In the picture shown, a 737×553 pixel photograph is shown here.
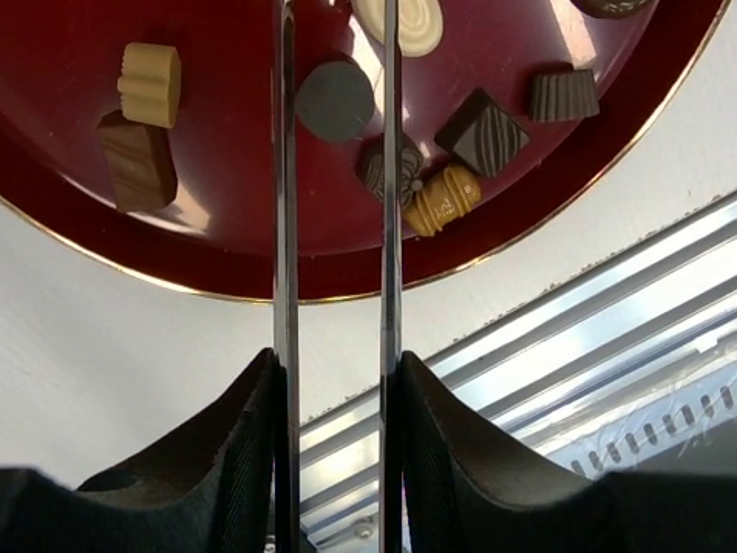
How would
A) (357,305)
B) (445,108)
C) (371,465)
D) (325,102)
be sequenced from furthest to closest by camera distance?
1. (371,465)
2. (357,305)
3. (445,108)
4. (325,102)

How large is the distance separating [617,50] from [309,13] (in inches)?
4.65

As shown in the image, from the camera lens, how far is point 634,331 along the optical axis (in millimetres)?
303

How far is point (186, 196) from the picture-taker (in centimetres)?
24.1

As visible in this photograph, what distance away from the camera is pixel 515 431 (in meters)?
0.323

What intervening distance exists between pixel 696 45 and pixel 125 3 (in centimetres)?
20.0

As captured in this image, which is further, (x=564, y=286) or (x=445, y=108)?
(x=564, y=286)

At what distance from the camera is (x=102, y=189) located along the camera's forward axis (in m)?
0.235

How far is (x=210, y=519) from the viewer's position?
6.2cm

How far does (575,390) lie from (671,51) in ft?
0.549

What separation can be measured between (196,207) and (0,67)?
0.276 ft

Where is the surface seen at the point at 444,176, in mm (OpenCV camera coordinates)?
(29, -39, 239)

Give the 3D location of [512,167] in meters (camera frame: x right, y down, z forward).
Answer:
(0.058, -0.044, 0.249)

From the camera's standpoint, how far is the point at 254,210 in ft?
0.812

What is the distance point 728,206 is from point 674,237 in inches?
1.05

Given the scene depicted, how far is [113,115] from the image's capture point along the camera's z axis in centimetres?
21.9

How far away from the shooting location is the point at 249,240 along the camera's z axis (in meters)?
0.252

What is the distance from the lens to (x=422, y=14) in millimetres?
209

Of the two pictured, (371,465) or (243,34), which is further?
(371,465)

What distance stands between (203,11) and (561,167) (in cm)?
14.7

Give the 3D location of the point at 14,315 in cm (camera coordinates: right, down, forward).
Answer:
(-15.5, 1.7, 25.9)

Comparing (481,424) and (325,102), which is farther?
(325,102)

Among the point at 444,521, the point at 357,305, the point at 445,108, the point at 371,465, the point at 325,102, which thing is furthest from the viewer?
the point at 371,465
